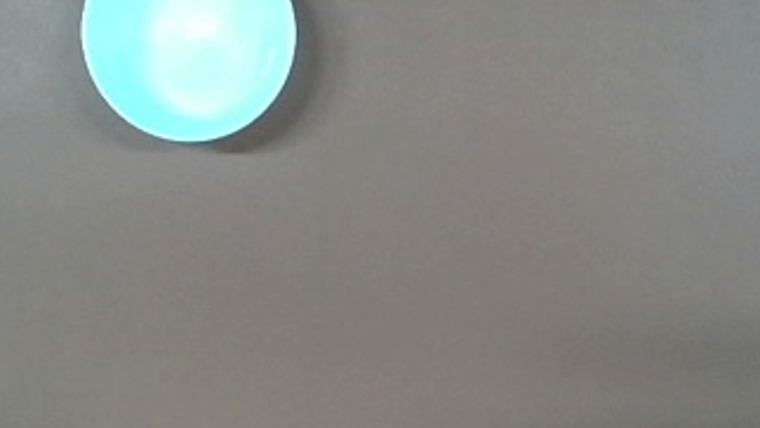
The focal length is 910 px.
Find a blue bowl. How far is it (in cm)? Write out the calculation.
Pixel: (189, 34)
Edges: (81, 32), (295, 32)
Size in the image = 295 − 81 = 214 px
Real size ≈ 12.3 cm
Depth = focal length × real size ÷ size in the image = 910 × 12.3 ÷ 214 = 52.3 cm
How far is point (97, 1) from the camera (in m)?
0.523
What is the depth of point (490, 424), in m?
0.574
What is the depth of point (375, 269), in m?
0.565
